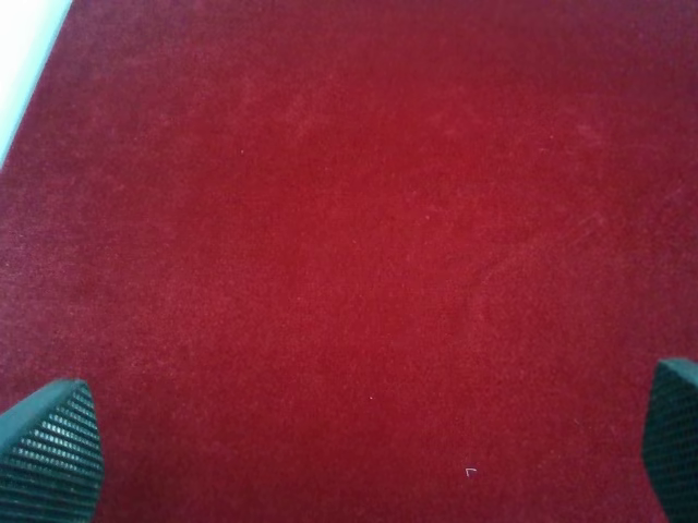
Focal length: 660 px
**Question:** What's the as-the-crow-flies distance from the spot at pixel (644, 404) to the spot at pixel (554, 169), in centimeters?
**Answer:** The spot at pixel (644, 404) and the spot at pixel (554, 169) are 17.5 cm apart.

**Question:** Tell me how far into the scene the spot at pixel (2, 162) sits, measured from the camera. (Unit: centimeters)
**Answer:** The camera sees the spot at pixel (2, 162) at a depth of 47.3 cm.

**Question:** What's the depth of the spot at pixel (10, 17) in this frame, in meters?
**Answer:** Seen from the camera, the spot at pixel (10, 17) lies at a depth of 0.526 m.

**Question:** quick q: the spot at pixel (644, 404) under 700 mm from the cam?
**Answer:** Yep.

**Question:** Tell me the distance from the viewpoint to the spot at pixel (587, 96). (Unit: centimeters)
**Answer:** The spot at pixel (587, 96) is at a depth of 50.9 cm.

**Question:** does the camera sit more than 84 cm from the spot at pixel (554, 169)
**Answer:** Nope.

